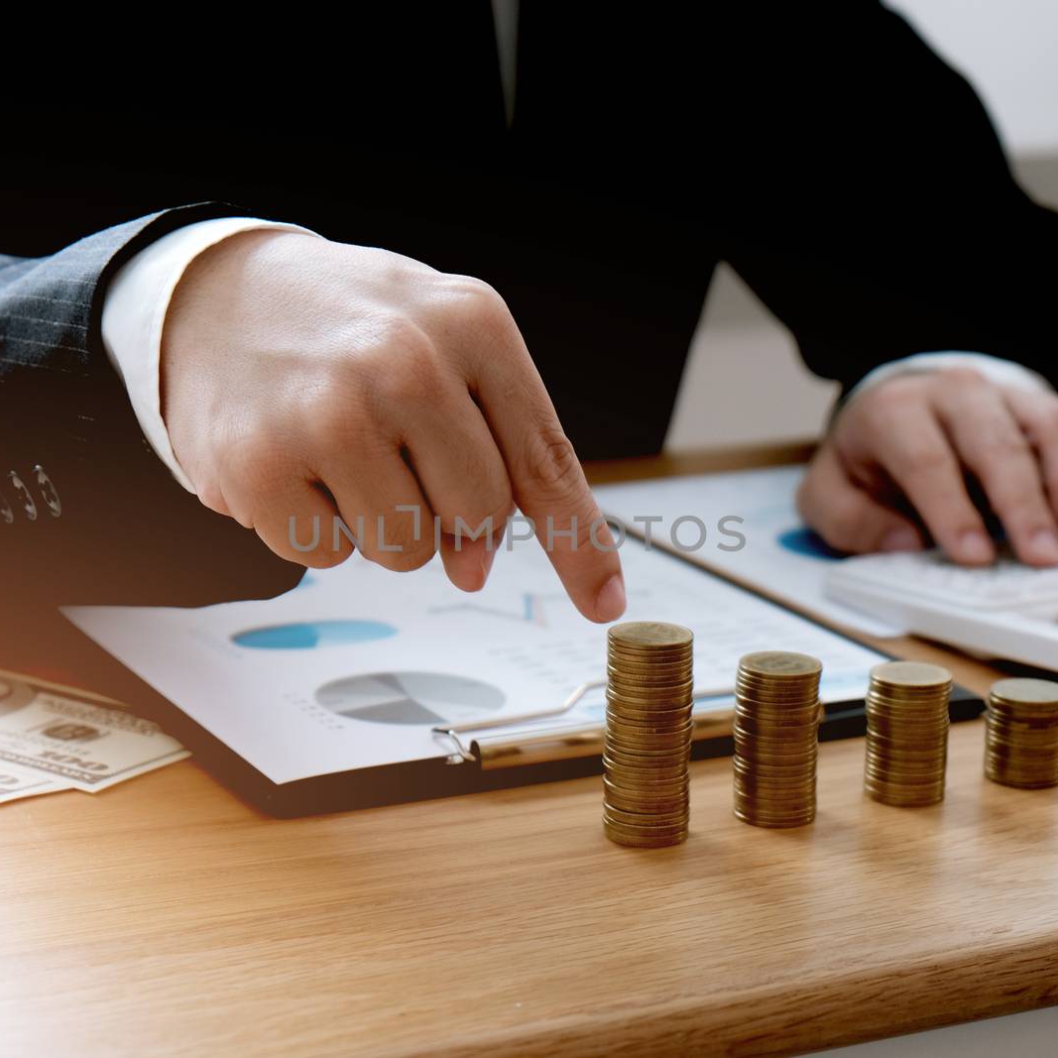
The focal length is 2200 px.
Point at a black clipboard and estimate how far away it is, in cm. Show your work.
Position in the image: (460, 766)
Endpoints: (117, 697), (981, 697)
Apparent size = 981 - 117 = 864 px
Physical size ≈ 21.7 cm
Distance = focal length × physical size / apparent size = 2200 × 21.7 / 864 = 55.3 cm
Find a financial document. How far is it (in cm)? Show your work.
Position in the image: (433, 655)
Endpoints: (84, 630), (878, 655)
Apparent size = √((878 - 84)² + (655 - 630)²) = 794 px
Physical size ≈ 22.6 cm
Distance = focal length × physical size / apparent size = 2200 × 22.6 / 794 = 62.6 cm
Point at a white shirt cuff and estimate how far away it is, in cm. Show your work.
Position in the image: (149, 316)
Endpoints: (146, 439), (190, 224)
Apparent size = √((190 - 146)² + (439 - 224)²) = 219 px
Physical size ≈ 5.6 cm
Distance = focal length × physical size / apparent size = 2200 × 5.6 / 219 = 56.3 cm
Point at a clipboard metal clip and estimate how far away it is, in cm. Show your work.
Position in the image: (542, 714)
Endpoints: (434, 733), (733, 689)
Apparent size = √((733 - 434)² + (733 - 689)²) = 302 px
Physical size ≈ 7.7 cm
Distance = focal length × physical size / apparent size = 2200 × 7.7 / 302 = 56.1 cm
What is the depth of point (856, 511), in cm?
76.7
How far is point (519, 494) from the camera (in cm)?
53.0
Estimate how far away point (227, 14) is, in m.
0.826
